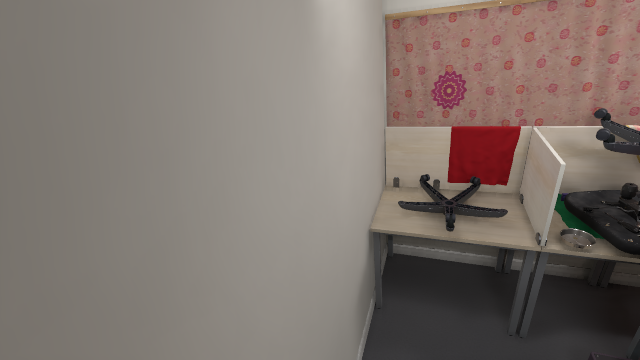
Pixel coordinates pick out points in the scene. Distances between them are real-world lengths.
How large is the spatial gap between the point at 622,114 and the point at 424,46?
122.3 centimetres

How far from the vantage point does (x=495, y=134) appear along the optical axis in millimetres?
1984

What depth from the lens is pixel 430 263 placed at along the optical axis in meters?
2.661

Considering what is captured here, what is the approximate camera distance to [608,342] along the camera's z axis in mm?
1891

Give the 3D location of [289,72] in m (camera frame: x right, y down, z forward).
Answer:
(-0.083, -0.291, 0.832)

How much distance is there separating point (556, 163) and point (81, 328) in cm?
183.8

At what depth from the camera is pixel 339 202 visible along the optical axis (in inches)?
52.99

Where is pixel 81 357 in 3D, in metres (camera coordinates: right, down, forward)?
(-0.287, 0.213, 0.369)

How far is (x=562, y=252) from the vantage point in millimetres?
1605

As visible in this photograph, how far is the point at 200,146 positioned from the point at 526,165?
2112mm

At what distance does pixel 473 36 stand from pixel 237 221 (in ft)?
6.348

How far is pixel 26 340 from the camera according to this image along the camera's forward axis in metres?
0.317

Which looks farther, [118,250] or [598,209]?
[598,209]

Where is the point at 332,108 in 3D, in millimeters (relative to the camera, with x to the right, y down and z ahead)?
(48, -276, 1184)

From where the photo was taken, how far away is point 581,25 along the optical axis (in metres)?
1.705

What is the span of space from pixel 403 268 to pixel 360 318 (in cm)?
86.2

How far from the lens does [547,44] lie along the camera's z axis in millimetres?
1791

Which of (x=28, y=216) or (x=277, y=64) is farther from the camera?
(x=277, y=64)

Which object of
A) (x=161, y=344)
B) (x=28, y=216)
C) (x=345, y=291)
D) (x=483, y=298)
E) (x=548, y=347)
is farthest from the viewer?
(x=483, y=298)

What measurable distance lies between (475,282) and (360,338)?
109.0cm

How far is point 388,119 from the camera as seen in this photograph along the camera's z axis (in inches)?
90.65

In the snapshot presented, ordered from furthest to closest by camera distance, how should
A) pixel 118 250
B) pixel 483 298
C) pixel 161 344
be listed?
pixel 483 298, pixel 161 344, pixel 118 250

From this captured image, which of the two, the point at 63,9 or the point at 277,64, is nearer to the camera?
the point at 63,9
